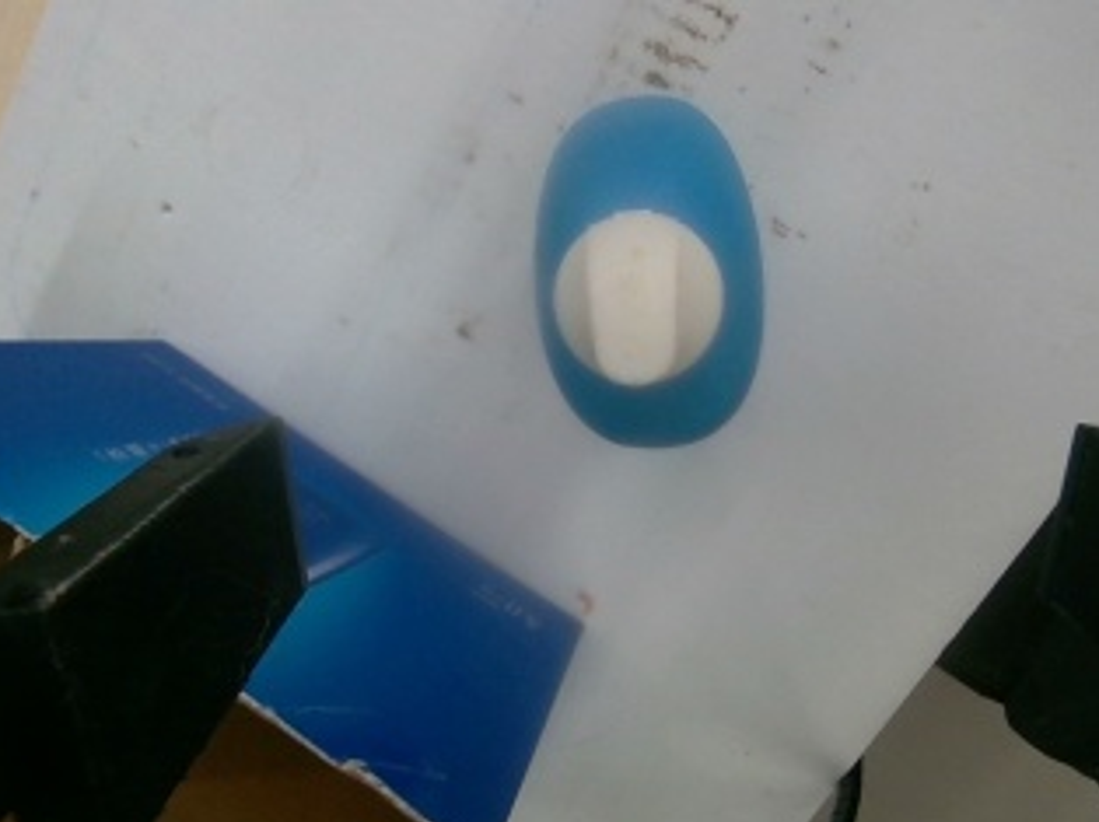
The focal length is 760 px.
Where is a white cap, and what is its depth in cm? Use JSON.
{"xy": [638, 285], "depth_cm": 13.9}
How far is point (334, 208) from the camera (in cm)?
34.5
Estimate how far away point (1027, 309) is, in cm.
31.2
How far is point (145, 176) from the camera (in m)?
0.355
